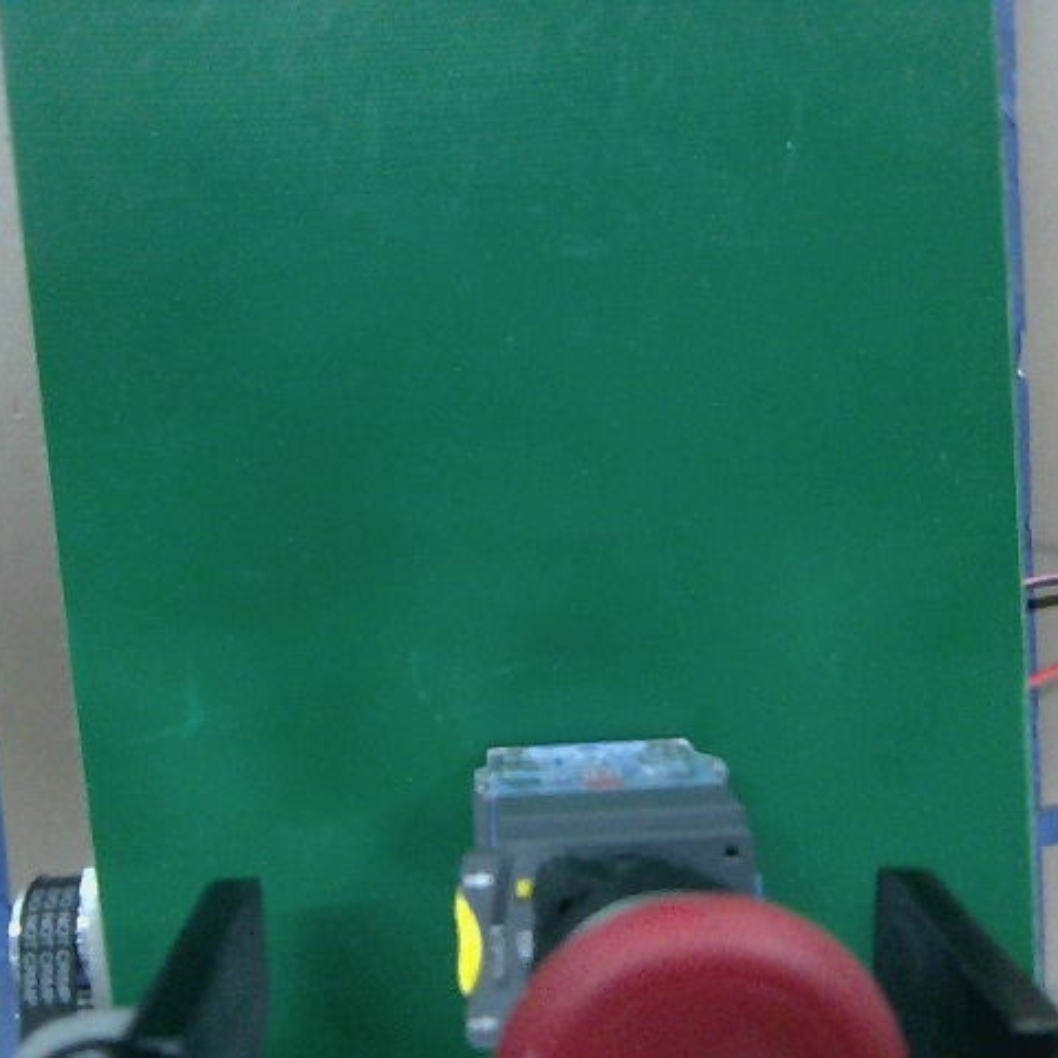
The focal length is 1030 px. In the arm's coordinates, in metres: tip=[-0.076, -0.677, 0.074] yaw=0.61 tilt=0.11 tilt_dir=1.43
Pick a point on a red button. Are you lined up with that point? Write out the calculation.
Red button: pixel (702, 999)
Spot straight below the gripper: (562, 898)
Offset right in the picture ~ 0.008 m
Offset up in the picture ~ 0.008 m, ignoring height (the point only appears below the landing spot because of the viewpoint)
Picture right, in the arm's axes = (cos(yaw), sin(yaw)) = (cos(0.61), sin(0.61)) = (0.820, 0.573)
Picture up, in the arm's axes = (-sin(yaw), cos(yaw)) = (-0.573, 0.820)
Move = offset right * picture right + offset up * picture up = 0.008 * (0.820, 0.573) + 0.008 * (-0.573, 0.820) = (0.002, 0.011) m
Target = tip + move = (-0.076, -0.677) + (0.002, 0.011) = (-0.074, -0.666) m
Length of the move = sqrt(0.002**2 + 0.011**2) = 0.011 m
Lined up (within 0.02 m)? 0.011 < 0.02, so yes
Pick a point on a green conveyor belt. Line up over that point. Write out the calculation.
Green conveyor belt: pixel (505, 441)
Spot straight below the gripper: (562, 898)
Offset right in the picture ~ -0.008 m
Offset up in the picture ~ 0.071 m
Picture right, in the arm's axes = (cos(yaw), sin(yaw)) = (cos(0.61), sin(0.61)) = (0.820, 0.573)
Picture up, in the arm's axes = (-sin(yaw), cos(yaw)) = (-0.573, 0.820)
Move = offset right * picture right + offset up * picture up = -0.008 * (0.820, 0.573) + 0.071 * (-0.573, 0.820) = (-0.047, 0.054) m
Target = tip + move = (-0.076, -0.677) + (-0.047, 0.054) = (-0.123, -0.623) m
Length of the move = sqrt((-0.047)**2 + 0.054**2) = 0.072 m
Already lined up (within 0.02 m)? 0.072 >= 0.02, so no
